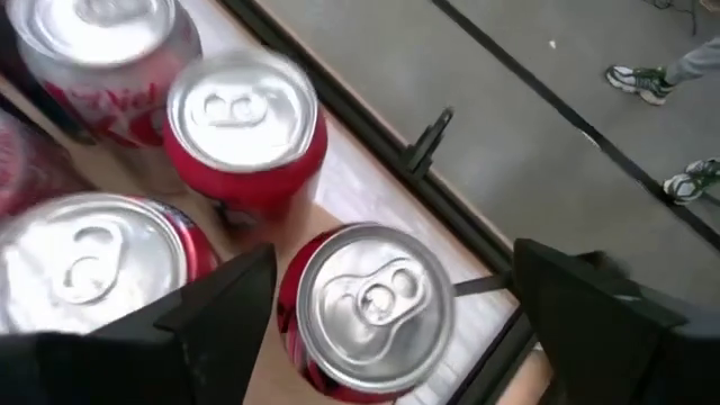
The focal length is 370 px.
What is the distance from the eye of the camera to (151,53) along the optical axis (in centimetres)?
14.1

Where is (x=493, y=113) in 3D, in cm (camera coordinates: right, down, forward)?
(58.1, -37.4, 154.3)

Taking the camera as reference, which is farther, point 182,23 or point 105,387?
point 182,23

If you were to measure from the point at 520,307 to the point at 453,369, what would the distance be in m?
0.081

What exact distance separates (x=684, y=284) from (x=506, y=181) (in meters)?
0.818

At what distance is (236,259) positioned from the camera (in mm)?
92

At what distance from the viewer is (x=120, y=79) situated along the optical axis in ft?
0.457

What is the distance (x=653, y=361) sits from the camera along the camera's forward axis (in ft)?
0.207

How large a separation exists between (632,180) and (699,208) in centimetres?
32.9

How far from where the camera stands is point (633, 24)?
1.948 m

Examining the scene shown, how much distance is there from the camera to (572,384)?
82 millimetres

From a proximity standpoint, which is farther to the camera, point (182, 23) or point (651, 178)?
point (651, 178)

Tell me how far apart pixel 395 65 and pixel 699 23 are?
190.9 cm

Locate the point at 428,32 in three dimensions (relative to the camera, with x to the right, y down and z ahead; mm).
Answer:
(324, -761, 1637)

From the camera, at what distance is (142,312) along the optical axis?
0.210 feet

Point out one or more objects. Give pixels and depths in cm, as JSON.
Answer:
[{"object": "red can", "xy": [366, 309], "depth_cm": 11.5}]

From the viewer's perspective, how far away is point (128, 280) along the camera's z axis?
0.356 feet

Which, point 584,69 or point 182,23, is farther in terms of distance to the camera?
point 584,69
